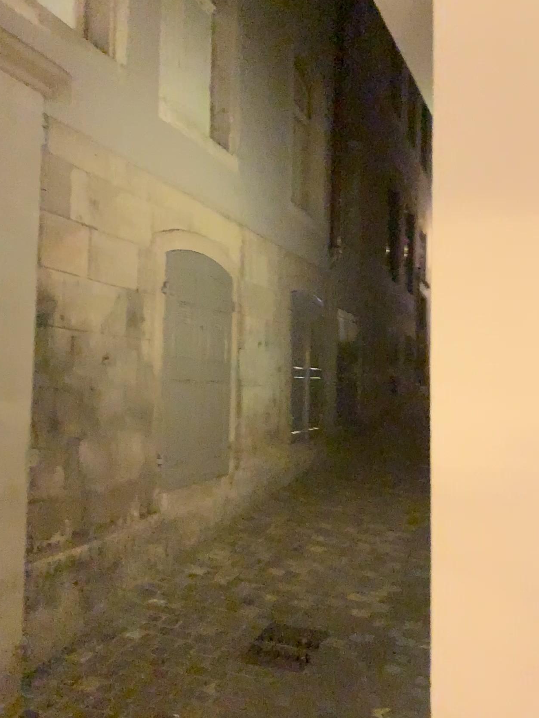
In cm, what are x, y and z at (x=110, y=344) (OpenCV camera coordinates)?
(-95, -9, 410)

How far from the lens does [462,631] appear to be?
7.36 feet

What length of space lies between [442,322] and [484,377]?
23 cm

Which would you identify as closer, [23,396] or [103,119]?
[23,396]

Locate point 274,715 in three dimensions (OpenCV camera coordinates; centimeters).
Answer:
(2, 157, 308)

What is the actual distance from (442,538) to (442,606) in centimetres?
22

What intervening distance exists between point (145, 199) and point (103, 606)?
252 centimetres

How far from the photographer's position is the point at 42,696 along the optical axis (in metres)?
3.25

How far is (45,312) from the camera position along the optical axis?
3.51 metres

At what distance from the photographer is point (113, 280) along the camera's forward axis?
13.5ft

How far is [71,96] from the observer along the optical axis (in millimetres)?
3705

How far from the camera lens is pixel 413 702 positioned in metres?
3.12

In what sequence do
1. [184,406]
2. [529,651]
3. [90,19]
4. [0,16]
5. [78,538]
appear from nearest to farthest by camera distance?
[529,651], [0,16], [78,538], [90,19], [184,406]

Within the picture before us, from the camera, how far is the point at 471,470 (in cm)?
227

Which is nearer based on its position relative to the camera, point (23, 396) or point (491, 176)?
point (491, 176)

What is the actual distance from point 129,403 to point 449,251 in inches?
100

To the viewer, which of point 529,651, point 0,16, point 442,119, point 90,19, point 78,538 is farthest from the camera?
point 90,19

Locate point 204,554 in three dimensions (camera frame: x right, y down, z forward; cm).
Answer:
(-47, 141, 501)

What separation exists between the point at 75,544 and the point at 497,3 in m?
3.24

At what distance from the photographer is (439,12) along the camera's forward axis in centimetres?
242

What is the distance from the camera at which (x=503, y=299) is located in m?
2.25

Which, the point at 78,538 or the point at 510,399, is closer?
the point at 510,399

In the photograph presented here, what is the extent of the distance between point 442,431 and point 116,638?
239cm
